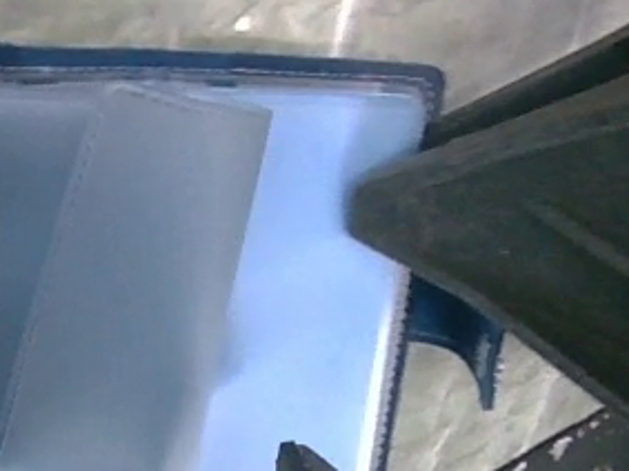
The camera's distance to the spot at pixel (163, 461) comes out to 15.6 centimetres.
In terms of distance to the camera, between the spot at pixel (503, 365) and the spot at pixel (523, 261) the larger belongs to the spot at pixel (503, 365).
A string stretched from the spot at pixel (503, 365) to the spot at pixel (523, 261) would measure 12.1 centimetres.
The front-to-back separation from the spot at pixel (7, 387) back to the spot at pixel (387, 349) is 5.2 centimetres.
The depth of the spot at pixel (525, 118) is 14.3 centimetres.
